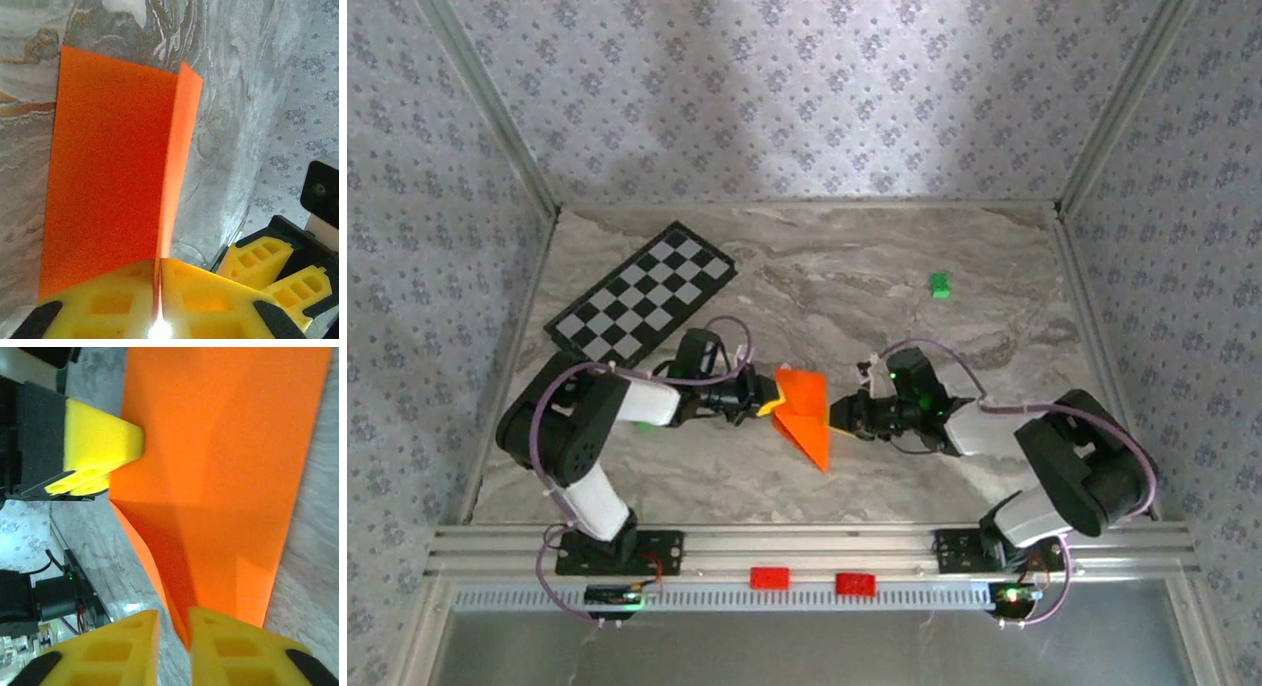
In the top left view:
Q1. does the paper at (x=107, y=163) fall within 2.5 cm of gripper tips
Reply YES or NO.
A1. NO

